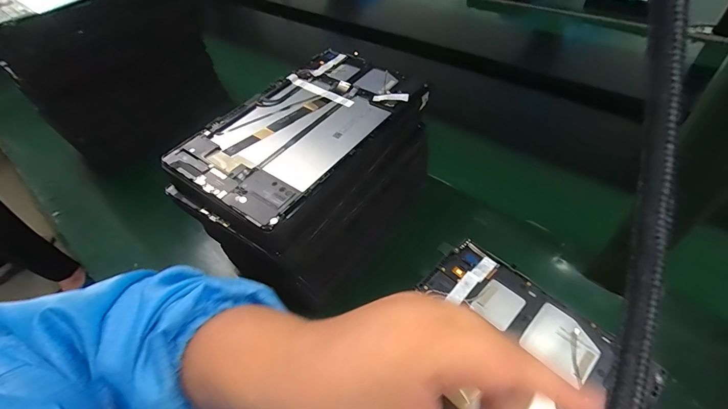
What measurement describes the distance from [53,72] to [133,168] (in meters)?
0.155

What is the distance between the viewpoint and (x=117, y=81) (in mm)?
468

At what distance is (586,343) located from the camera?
0.232 metres

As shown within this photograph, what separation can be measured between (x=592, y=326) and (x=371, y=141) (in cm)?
22.2

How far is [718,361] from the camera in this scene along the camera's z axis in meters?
0.310

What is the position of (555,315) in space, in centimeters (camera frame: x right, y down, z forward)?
(13.2, 7.7, 24.5)

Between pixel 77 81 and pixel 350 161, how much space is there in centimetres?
41.7

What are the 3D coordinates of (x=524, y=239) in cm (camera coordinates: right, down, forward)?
(18.2, 4.0, 40.4)

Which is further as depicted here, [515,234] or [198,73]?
[198,73]

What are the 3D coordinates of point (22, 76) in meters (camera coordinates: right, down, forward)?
(-0.453, -0.169, 0.472)

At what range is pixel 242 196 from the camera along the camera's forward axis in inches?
11.12

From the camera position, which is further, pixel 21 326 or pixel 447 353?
pixel 21 326

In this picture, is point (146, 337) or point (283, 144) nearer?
point (146, 337)

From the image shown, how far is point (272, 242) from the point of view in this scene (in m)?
0.273

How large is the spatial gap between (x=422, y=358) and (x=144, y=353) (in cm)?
15.3

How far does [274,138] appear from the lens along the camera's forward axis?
0.334 metres

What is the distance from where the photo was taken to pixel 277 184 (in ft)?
0.943

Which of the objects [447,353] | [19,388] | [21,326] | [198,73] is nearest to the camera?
[447,353]

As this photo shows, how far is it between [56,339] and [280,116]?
24.1 centimetres

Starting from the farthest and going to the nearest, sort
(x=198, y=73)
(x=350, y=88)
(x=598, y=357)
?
1. (x=198, y=73)
2. (x=350, y=88)
3. (x=598, y=357)

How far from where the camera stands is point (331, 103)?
1.200 ft

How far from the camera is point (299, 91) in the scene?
386 mm

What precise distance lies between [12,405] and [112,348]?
0.135 feet
